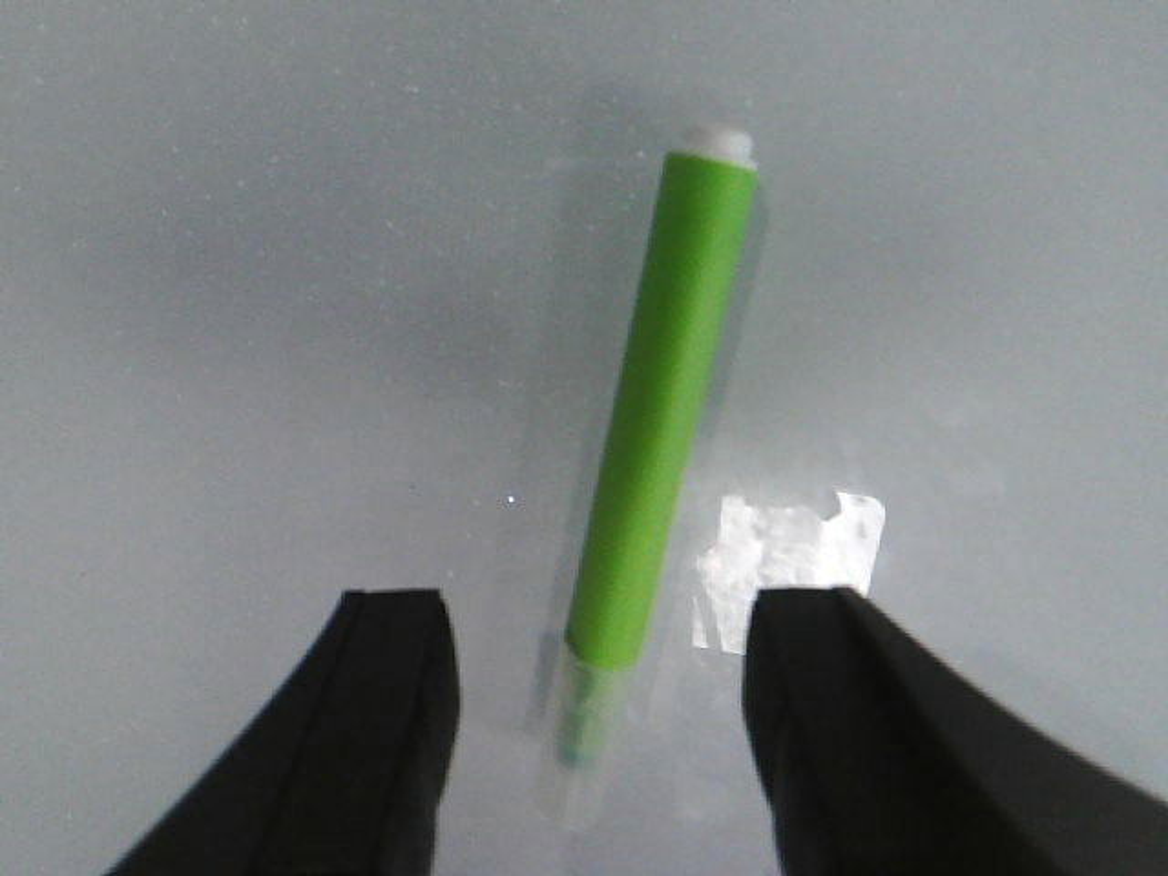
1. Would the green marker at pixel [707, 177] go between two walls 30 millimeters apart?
Yes.
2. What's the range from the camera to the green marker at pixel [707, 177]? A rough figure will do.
6 inches.
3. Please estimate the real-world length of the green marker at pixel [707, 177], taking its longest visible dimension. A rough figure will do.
5 inches.
